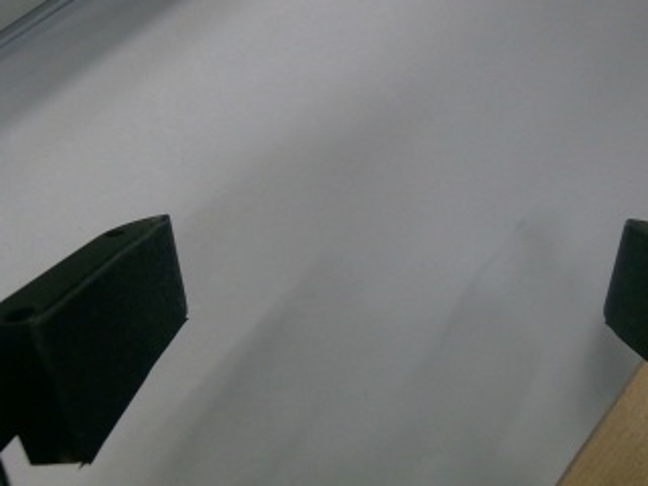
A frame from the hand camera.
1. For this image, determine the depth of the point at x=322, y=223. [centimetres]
13.4cm.
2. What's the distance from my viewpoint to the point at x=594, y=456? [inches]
3.8in.
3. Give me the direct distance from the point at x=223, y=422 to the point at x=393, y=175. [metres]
0.085m.
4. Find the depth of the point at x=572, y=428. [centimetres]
10.0cm.
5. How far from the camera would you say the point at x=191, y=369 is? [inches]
4.8in.
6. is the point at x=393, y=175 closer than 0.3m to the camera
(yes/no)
Yes.
